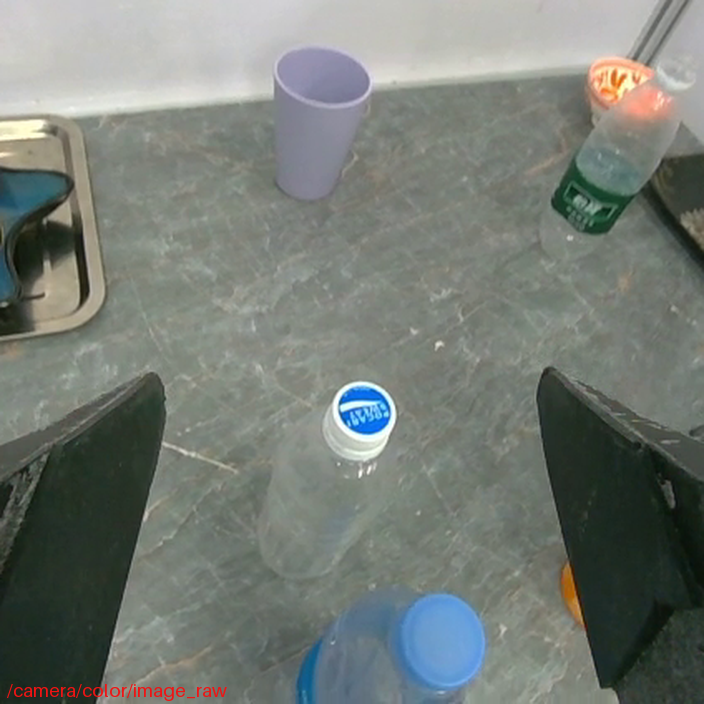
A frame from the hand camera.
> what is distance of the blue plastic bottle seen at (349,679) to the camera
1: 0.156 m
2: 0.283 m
2
